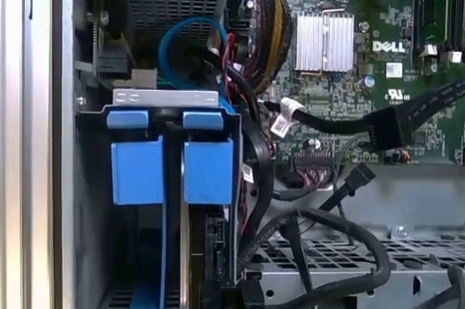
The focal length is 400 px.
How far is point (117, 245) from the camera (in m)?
0.273
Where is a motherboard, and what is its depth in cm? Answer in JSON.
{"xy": [401, 25], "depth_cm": 30.3}
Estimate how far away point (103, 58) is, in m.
0.176
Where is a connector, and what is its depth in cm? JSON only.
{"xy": [390, 127], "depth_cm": 13.0}
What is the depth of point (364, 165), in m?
0.280
